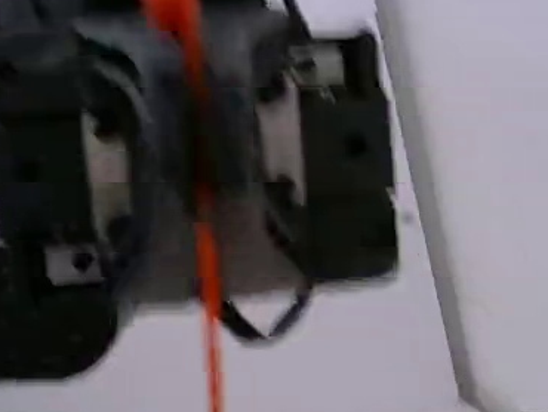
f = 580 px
1. Depth order question: does the spot at pixel column 498, row 381 come after the spot at pixel column 378, row 126 going away from the camera? True or false?
True
2. Give me the range from the camera to the spot at pixel column 428, row 39. [mm] Leave out the unit.
799
3. Please determine how far apart the spot at pixel column 378, row 126 and the spot at pixel column 498, row 381 are. [mm] Leave out the unit.
795
4. Check whether the distance from the camera to the spot at pixel column 356, row 88 exceeds 300 mm. True or false?
False
5. Distance of the spot at pixel column 381, row 33 from camera < 1600 mm? True or false?
True
6. Give me the direct distance from the spot at pixel column 356, row 88 to the spot at pixel column 471, row 3. [mm] Leave out the unit.
608
